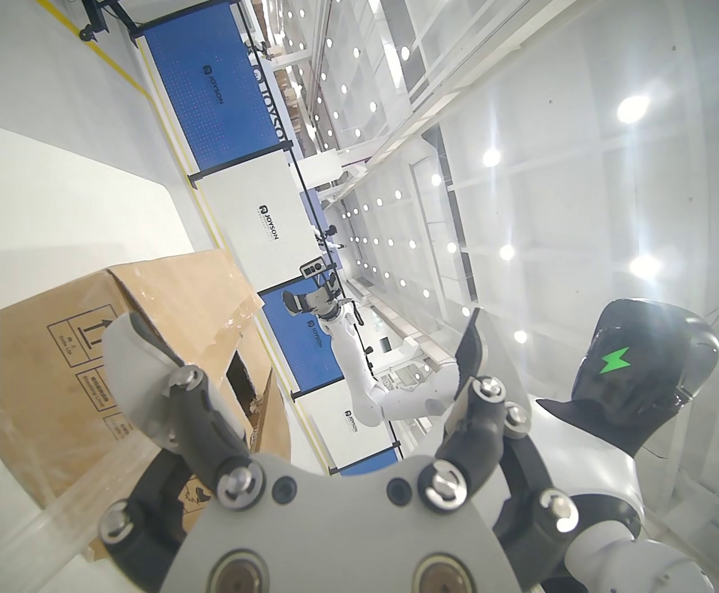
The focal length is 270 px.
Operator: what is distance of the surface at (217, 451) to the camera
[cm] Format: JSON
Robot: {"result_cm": 6.8}
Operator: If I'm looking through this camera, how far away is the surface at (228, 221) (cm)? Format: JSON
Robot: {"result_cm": 296.3}
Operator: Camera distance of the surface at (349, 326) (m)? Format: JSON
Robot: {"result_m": 0.742}
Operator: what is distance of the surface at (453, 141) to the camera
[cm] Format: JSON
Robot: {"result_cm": 496.3}
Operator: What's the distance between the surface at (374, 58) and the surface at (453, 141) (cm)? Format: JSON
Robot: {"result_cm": 228.4}
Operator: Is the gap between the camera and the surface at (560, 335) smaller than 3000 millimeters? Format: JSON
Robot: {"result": false}
